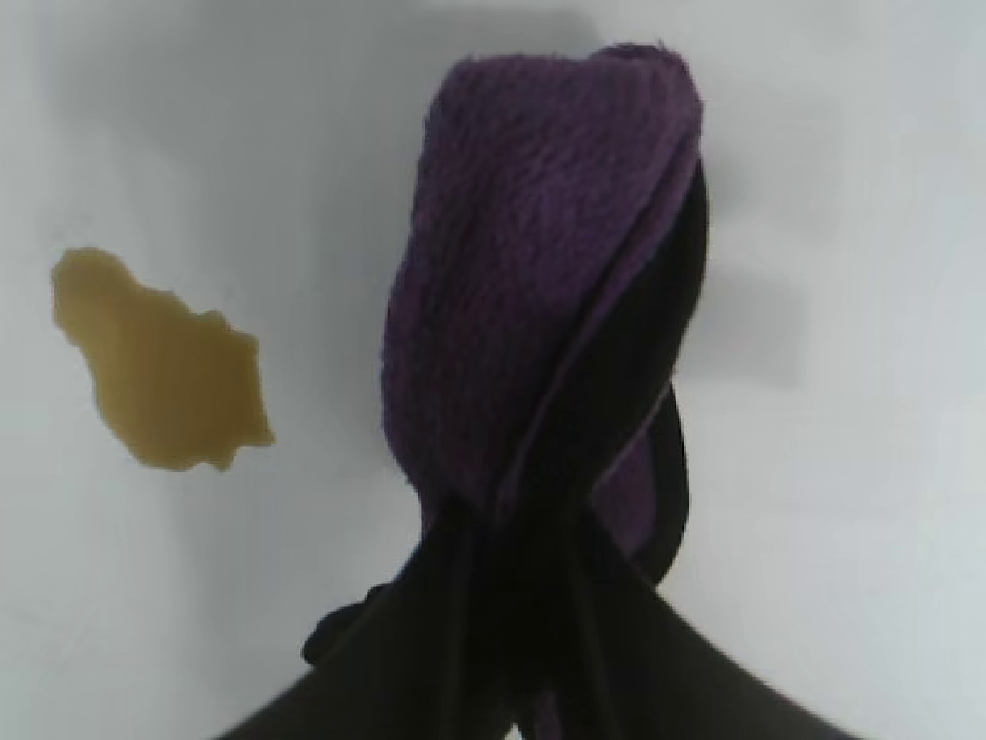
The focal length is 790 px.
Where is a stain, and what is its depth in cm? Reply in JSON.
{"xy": [162, 363], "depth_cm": 21.8}
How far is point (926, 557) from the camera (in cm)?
17.6
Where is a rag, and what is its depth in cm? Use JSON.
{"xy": [532, 309], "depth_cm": 11.6}
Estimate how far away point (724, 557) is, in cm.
18.8
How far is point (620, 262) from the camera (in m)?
0.118
